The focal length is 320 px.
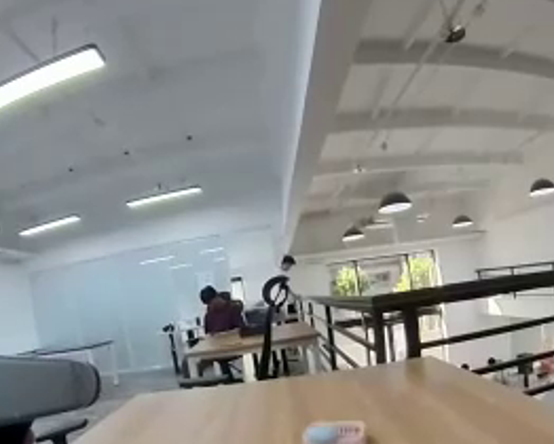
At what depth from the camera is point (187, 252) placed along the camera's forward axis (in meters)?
5.63

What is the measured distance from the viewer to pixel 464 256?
6398mm

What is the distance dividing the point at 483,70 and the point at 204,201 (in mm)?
4879

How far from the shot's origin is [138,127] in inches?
177.07

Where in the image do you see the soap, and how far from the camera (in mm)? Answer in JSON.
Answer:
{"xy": [330, 436], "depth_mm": 494}

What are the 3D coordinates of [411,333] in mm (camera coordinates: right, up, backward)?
(574, -442, -1233)

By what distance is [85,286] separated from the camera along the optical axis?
5377 millimetres

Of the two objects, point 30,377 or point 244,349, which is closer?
point 30,377

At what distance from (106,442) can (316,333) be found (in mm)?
1710

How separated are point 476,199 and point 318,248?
12.486 ft

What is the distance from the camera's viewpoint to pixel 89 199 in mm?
5747

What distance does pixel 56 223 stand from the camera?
5002mm

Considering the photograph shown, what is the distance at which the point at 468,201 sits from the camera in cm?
675.1

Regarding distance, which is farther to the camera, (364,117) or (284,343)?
(364,117)

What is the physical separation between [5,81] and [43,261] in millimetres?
4888

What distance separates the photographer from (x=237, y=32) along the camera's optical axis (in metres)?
3.29

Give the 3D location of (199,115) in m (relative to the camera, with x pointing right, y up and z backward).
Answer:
(-1.068, 1.544, -4.573)
